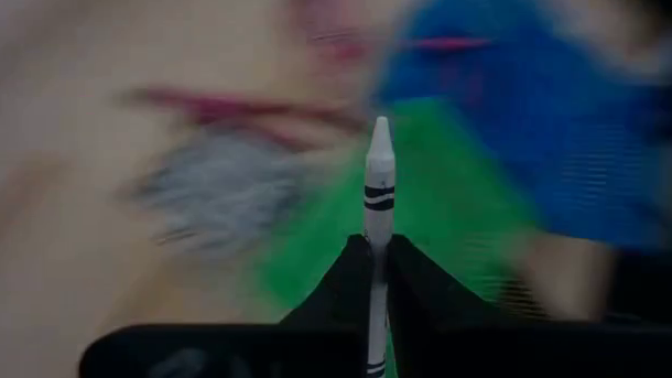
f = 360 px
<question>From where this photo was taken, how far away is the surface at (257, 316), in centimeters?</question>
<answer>22 cm</answer>
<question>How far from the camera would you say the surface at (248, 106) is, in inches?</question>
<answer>9 in</answer>
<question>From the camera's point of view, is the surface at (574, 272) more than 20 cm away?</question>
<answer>yes</answer>
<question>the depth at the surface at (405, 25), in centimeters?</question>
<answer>30 cm</answer>
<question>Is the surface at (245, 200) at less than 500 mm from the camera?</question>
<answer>yes</answer>
